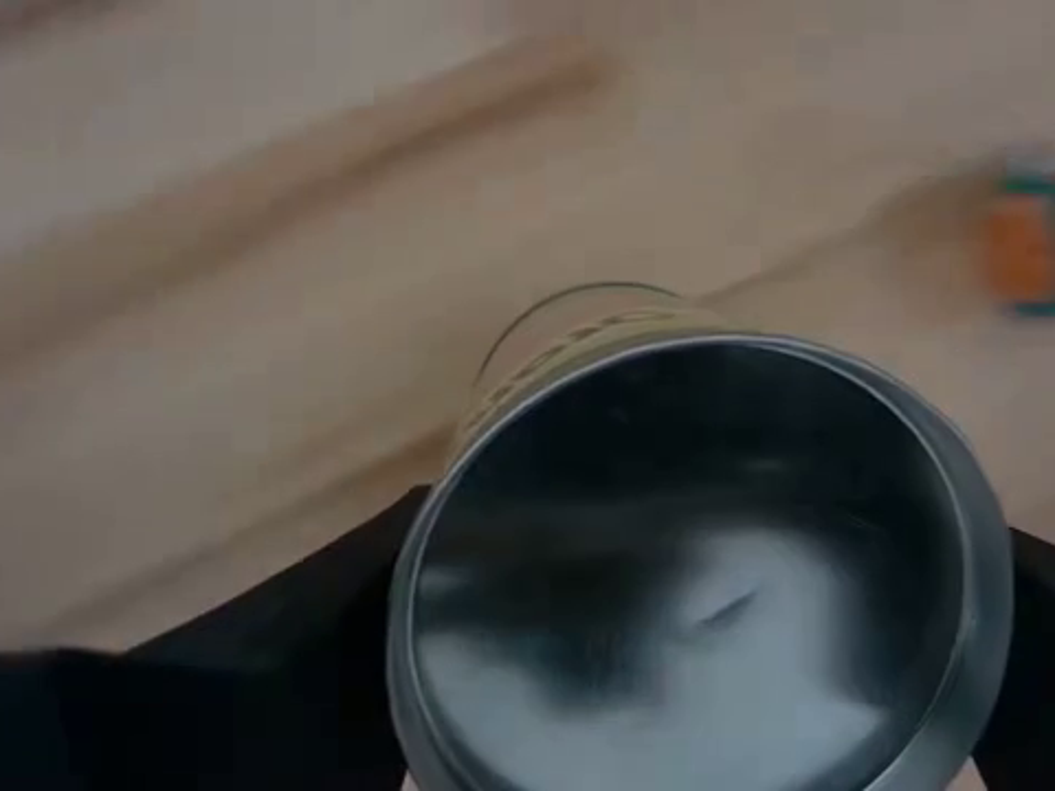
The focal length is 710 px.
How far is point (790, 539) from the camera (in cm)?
9.4
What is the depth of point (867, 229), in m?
0.247
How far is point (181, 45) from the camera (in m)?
0.194
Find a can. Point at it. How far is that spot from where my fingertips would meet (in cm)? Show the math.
Where the fingertips would meet: pixel (690, 526), depth ≈ 11.0 cm
Can: pixel (700, 589), depth ≈ 9.3 cm
Forward = object depth − fingertip depth = 9.3 − 11.0 = -1.7 cm
Right of the fingertips ≈ 0.0 cm
Down from the fingertips ≈ 0.5 cm
Distance = √(forward² + right² + down²) = √((-1.7)² + 0.0² + 0.5²) = 1.8 cm
